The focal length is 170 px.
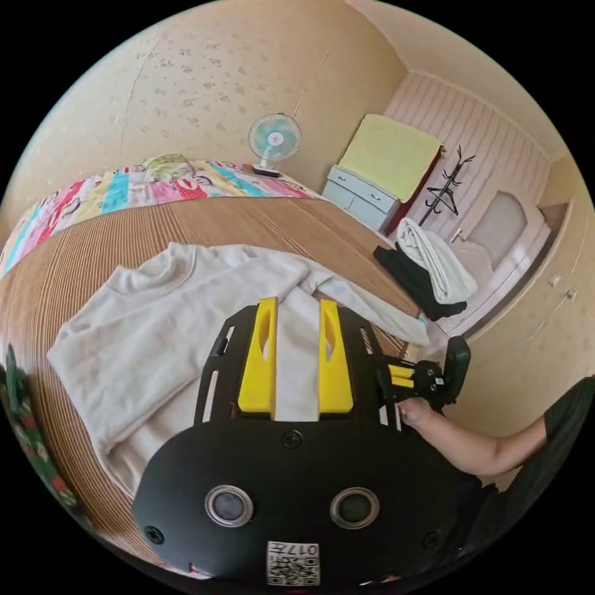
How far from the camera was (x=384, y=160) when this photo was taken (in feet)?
4.871

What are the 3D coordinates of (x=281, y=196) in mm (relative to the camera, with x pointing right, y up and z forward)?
(-103, 584, 851)

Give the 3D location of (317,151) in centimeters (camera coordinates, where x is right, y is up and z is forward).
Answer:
(20.0, 177.2, 157.4)

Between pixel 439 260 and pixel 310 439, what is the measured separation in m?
0.699

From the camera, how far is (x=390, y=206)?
5.199 feet

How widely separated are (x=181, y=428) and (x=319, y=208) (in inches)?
41.24

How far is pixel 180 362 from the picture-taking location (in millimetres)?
189

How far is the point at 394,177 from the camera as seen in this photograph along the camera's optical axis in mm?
1505

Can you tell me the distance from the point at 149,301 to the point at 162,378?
0.143m

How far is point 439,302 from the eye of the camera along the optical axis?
504mm

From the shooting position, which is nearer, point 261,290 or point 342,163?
point 261,290

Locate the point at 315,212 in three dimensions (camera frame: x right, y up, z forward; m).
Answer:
(0.078, 0.464, 0.824)

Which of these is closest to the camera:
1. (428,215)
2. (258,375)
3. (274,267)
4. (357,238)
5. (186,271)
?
(258,375)

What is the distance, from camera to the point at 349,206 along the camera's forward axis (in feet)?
6.239

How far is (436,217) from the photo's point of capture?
5.207 feet

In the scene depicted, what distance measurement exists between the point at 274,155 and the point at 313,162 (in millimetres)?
877

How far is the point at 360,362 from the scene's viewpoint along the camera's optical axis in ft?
0.257

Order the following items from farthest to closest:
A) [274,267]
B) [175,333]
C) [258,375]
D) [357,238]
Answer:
[357,238] > [274,267] > [175,333] > [258,375]

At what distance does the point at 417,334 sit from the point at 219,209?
784 millimetres

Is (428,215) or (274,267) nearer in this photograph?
(274,267)

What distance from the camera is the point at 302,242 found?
0.569 meters

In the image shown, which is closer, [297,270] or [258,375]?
[258,375]

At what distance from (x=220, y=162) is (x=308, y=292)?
4.927 ft
